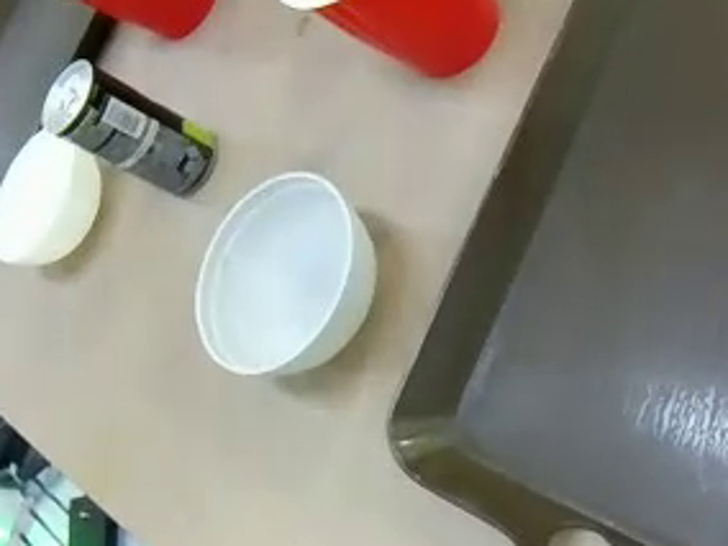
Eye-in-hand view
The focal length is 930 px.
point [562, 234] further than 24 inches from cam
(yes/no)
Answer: no
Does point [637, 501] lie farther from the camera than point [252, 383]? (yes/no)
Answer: no
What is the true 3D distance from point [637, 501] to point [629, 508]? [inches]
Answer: approx. 0.2 inches
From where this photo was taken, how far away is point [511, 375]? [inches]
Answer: approx. 17.1 inches
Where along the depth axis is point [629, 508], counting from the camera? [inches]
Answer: approx. 14.8 inches
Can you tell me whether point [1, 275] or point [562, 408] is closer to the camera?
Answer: point [562, 408]
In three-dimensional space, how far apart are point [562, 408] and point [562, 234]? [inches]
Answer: approx. 3.4 inches
